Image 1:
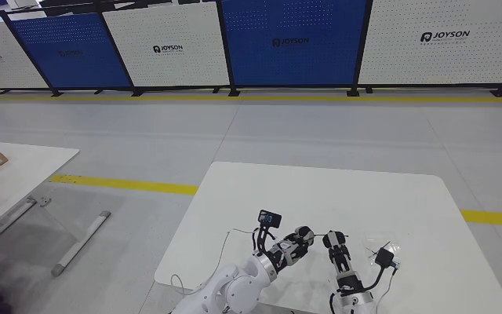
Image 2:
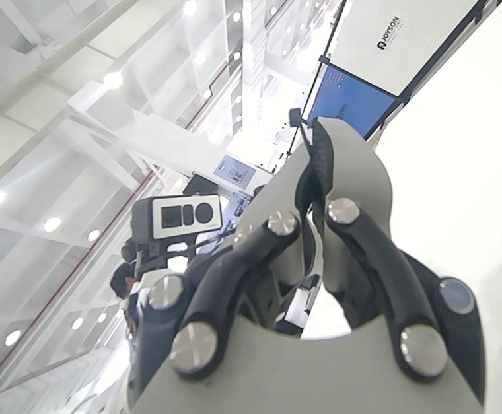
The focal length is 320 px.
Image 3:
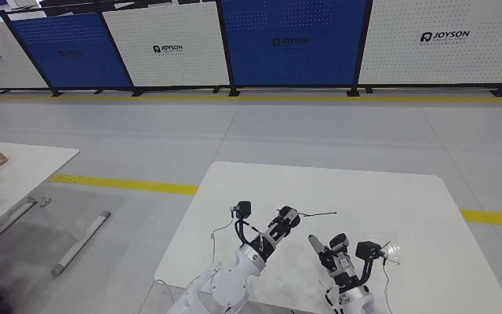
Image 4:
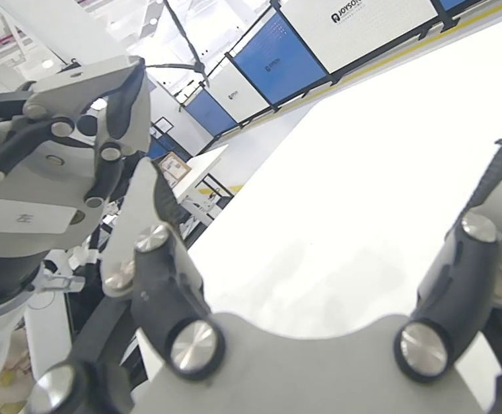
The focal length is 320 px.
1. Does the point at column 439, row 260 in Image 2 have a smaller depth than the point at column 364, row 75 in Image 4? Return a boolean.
True
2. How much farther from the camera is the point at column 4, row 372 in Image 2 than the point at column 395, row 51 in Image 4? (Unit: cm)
520 cm
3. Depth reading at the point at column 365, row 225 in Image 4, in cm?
28 cm
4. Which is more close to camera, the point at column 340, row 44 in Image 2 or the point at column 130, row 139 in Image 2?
The point at column 340, row 44 in Image 2
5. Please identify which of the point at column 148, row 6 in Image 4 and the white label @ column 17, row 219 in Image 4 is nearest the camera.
The white label @ column 17, row 219 in Image 4
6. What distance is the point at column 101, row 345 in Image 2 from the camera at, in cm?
860 cm
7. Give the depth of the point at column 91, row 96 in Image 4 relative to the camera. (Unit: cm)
16 cm
